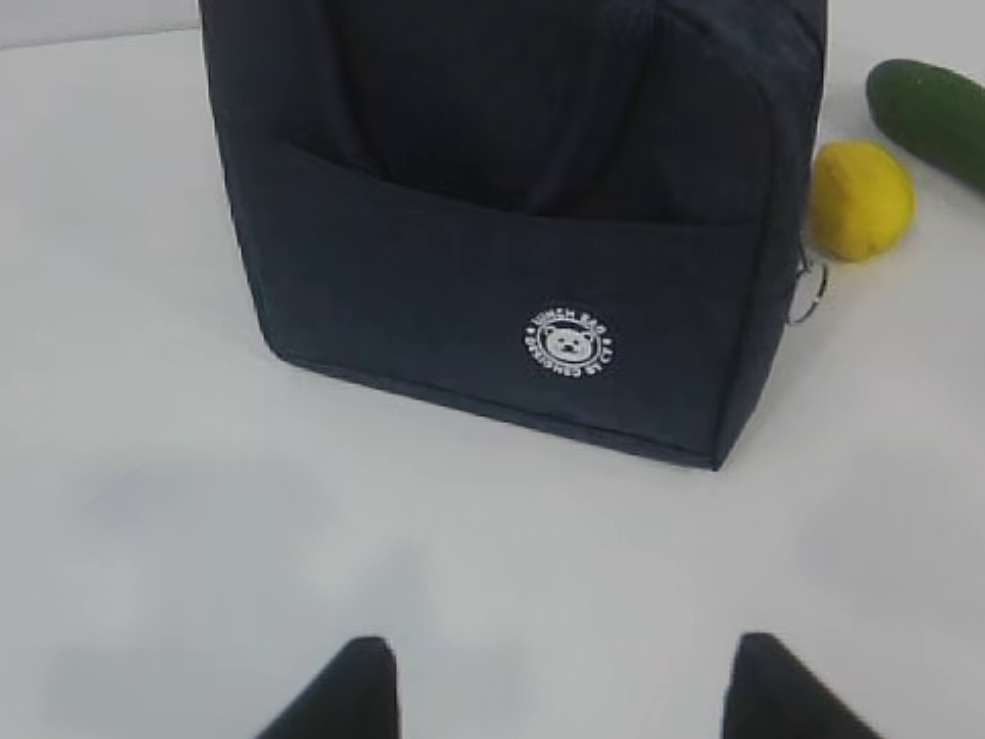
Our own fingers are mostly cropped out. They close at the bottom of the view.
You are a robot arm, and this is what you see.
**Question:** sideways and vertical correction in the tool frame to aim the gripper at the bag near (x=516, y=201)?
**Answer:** 0.5 in to the left, 1.0 in up

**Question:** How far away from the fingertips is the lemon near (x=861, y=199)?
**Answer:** 16.6 in

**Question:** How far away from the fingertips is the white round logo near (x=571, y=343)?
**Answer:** 11.0 in

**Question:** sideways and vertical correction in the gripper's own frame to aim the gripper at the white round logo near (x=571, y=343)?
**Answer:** 0.3 in to the right, 1.3 in down

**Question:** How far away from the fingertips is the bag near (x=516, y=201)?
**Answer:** 10.2 in

